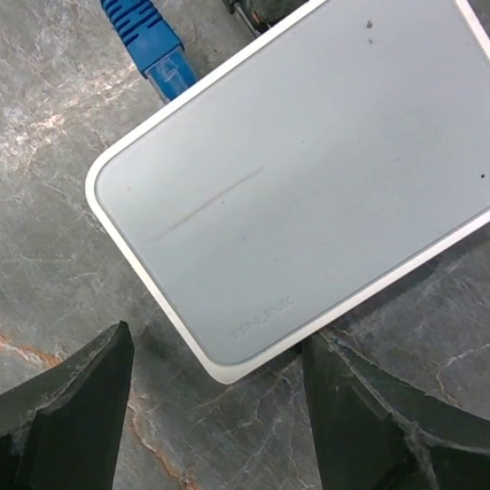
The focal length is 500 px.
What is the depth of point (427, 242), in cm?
12.3
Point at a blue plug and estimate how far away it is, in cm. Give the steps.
Pixel: (150, 40)
Opposite edges: (129, 54), (172, 29)
Size in pixels = √((172 − 129)² + (54 − 29)²) = 50 px
Physical size ≈ 1.3 cm
Depth = focal length × physical size ÷ size in pixels = 500 × 1.3 ÷ 50 = 13.0 cm
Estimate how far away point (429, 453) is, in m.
0.063
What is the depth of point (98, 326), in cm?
16.0
